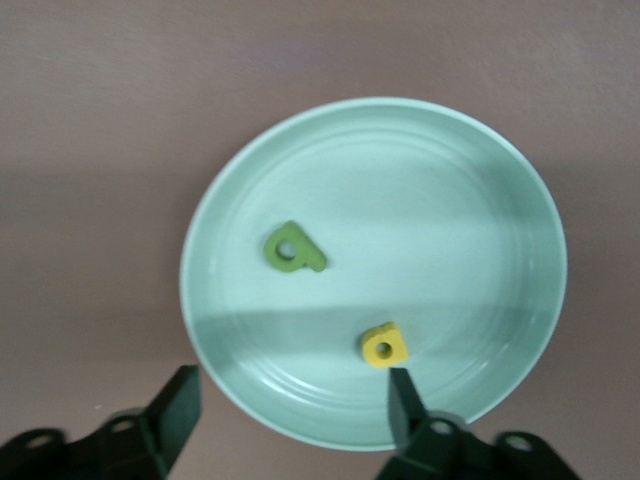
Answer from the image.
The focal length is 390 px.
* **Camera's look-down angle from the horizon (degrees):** 73
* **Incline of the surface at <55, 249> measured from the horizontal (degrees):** 0
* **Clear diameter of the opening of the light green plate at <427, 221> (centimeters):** 18.9
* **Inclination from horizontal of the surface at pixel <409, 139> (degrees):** 31
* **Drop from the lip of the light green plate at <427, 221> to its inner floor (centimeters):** 2.2
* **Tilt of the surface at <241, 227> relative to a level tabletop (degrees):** 20
